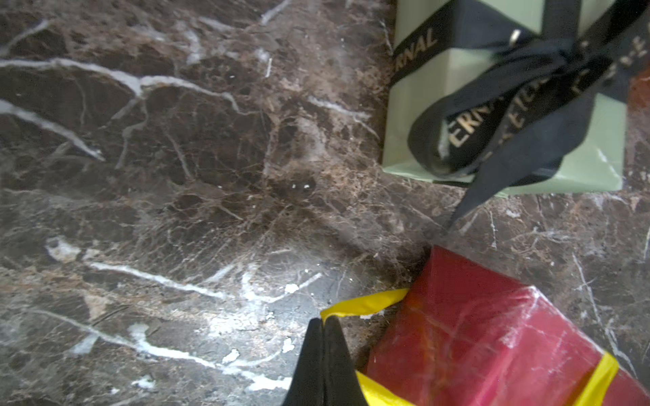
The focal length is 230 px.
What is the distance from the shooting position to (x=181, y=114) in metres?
0.146

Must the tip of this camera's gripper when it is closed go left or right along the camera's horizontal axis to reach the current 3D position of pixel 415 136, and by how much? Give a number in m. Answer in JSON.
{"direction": "right", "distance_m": 0.046}

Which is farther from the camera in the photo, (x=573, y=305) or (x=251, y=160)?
(x=573, y=305)

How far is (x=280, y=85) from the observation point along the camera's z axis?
0.158 m

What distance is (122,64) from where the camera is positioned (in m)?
0.138

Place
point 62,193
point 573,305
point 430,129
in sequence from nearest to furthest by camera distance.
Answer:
1. point 430,129
2. point 62,193
3. point 573,305

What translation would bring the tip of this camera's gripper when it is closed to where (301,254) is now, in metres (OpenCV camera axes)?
(-0.015, -0.015, 0.071)

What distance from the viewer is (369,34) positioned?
17.1 centimetres

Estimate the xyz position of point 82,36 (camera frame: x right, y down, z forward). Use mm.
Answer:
(-141, -92, 133)

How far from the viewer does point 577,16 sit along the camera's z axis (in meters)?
0.126

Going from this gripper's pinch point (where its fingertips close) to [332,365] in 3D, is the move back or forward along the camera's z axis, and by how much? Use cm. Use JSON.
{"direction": "back", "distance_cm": 2.6}

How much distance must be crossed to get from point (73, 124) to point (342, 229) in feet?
0.583

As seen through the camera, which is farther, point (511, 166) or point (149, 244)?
point (149, 244)

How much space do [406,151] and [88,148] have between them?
0.192m

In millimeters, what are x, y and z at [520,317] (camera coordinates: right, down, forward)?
(106, 57, 121)

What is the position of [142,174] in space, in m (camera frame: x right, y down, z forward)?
(-0.113, -0.017, 0.142)

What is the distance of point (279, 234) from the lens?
0.162m

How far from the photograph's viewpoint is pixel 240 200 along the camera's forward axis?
156 millimetres

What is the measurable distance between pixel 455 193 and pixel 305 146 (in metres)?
0.131

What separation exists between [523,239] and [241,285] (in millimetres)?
249

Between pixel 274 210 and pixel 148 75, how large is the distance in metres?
0.110

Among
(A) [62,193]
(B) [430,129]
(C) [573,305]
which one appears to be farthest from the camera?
(C) [573,305]

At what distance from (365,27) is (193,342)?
0.797 feet

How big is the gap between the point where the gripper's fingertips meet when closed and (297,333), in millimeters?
84

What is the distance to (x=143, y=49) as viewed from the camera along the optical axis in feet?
0.459

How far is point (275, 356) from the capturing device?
0.540ft
